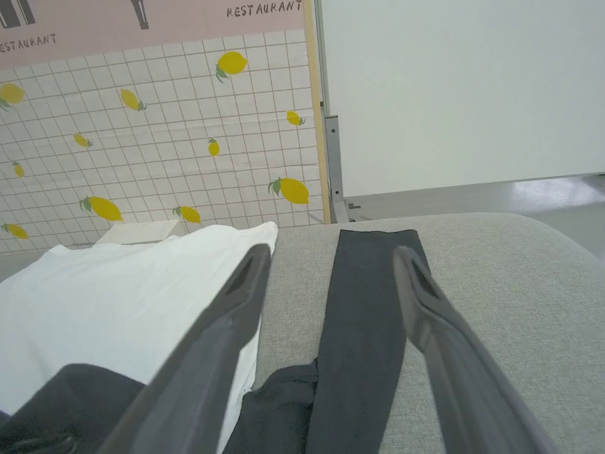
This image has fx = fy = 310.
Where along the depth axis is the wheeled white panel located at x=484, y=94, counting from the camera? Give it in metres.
I'd say 0.930 meters.
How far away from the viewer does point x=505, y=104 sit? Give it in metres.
Somewhere near 0.943 meters.
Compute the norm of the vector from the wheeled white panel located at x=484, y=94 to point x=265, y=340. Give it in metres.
Around 1.030 meters.
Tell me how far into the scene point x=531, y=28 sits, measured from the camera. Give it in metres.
Estimated at 0.831 meters.
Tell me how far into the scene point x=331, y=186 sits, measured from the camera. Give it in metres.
It's about 1.086 meters away.
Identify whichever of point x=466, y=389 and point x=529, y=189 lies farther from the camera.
That would be point x=529, y=189.
